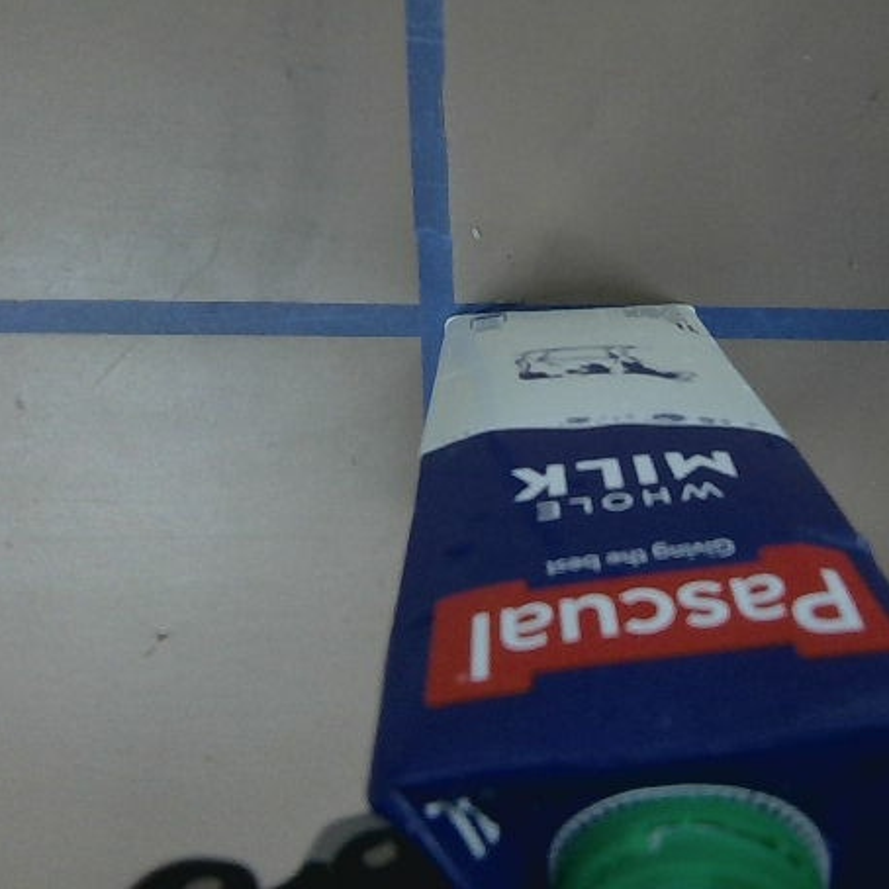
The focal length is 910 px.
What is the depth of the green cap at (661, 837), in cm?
11.4
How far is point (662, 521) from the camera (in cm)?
15.1
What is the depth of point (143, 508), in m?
0.287
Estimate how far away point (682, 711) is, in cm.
11.2
